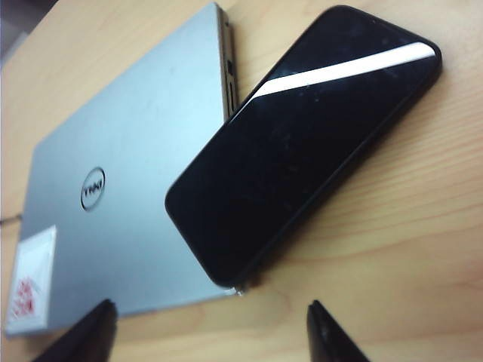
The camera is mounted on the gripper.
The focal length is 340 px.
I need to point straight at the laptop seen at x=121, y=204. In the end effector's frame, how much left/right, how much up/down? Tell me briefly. Shift 3.8 inches left and 3.2 inches down.
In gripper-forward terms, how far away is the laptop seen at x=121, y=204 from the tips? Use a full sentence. The remaining forward travel before the fingers are even with the laptop seen at x=121, y=204 is 6.5 inches.
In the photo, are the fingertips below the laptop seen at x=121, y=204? Yes.
